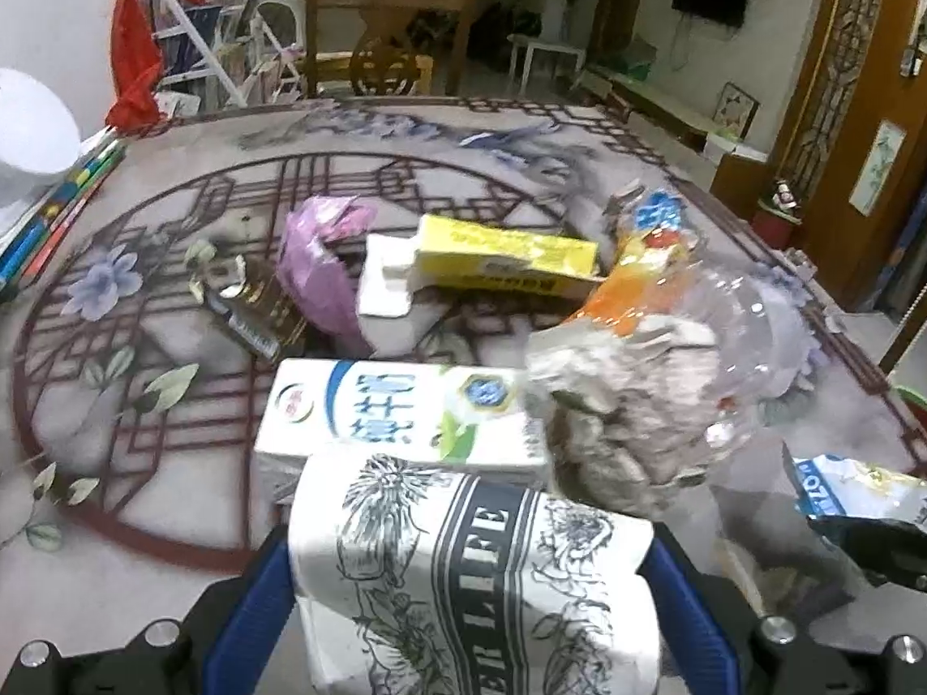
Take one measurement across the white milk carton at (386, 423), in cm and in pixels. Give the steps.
Actual span ≈ 10.6 cm
Edges: (259, 431), (531, 416)
Span in the image = √((531 - 259)² + (431 - 416)²) = 272 px
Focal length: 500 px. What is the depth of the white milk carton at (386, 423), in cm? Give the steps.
Depth = focal length · actual span / span in the image = 500 · 10.6 / 272 = 19.5 cm
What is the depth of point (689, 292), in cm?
19.3
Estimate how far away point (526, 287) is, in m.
0.30
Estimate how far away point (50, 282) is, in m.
0.28
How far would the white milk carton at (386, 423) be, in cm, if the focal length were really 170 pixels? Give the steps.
Depth = focal length · actual span / span in the image = 170 · 10.6 / 272 = 6.6 cm
